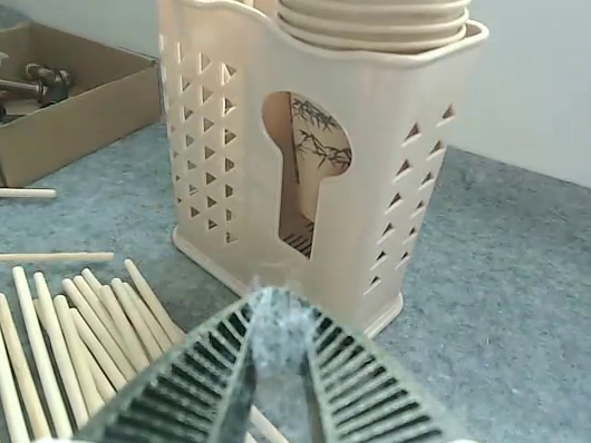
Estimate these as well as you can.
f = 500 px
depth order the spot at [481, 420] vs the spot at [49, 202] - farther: spot at [49, 202]
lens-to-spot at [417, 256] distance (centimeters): 32.9
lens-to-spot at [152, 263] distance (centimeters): 30.3
